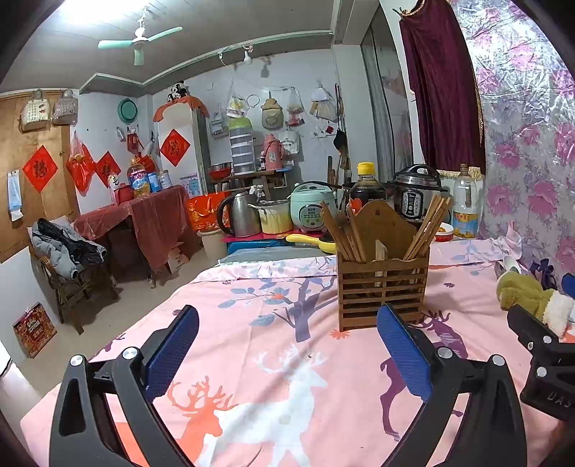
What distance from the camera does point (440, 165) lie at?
0.864m

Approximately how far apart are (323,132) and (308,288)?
2.191m

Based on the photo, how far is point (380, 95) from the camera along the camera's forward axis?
179.4cm

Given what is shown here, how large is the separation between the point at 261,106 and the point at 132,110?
5.949 ft

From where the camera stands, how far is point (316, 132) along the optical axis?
86.78 inches

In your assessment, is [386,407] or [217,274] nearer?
[386,407]

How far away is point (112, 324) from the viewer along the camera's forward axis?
1139 mm

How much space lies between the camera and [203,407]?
0.637 ft

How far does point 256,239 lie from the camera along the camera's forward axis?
3.383 feet

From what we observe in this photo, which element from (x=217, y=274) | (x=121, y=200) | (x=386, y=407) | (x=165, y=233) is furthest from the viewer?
(x=165, y=233)

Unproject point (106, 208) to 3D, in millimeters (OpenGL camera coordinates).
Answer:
(-1459, 293, -1304)

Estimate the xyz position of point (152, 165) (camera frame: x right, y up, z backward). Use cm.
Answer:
(-177.9, 103.3, -236.0)

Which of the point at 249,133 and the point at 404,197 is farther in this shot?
the point at 249,133

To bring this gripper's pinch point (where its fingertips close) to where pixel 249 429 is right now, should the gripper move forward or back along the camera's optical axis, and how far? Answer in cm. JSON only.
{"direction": "forward", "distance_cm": 3.9}

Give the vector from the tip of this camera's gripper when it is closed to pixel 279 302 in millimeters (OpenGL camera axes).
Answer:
(-18, -83, -310)

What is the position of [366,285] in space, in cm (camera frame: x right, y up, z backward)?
(11.7, -6.0, -31.3)

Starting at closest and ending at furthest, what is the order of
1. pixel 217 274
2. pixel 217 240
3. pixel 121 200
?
pixel 217 274, pixel 121 200, pixel 217 240

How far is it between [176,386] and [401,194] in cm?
102.0

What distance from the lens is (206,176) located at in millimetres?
2335

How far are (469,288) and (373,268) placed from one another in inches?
10.93

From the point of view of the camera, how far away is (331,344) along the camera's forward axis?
30.1 centimetres

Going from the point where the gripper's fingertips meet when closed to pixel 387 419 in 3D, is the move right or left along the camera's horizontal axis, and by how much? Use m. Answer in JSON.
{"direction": "right", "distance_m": 0.104}

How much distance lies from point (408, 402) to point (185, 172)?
258.7 centimetres

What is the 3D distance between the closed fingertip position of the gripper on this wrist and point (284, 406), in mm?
164

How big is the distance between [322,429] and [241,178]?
2.182 m

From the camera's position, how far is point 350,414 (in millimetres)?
179

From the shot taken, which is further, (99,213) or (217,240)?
(217,240)
